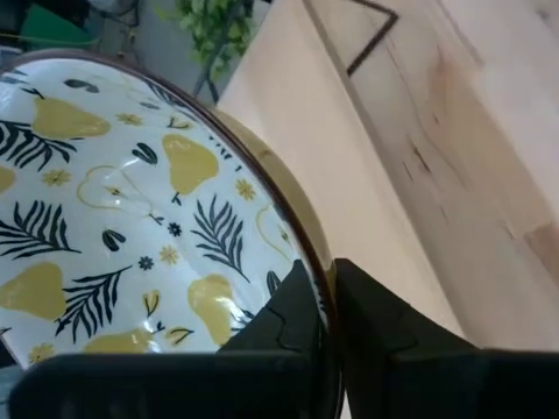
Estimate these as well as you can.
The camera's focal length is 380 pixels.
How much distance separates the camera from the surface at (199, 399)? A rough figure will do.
approximately 0.04m

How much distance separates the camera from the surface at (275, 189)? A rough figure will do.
approximately 0.08m

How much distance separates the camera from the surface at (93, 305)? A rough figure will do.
approximately 0.16m

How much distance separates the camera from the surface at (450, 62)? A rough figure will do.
approximately 0.37m

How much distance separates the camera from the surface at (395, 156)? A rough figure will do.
approximately 0.44m

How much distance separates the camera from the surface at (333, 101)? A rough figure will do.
approximately 0.30m

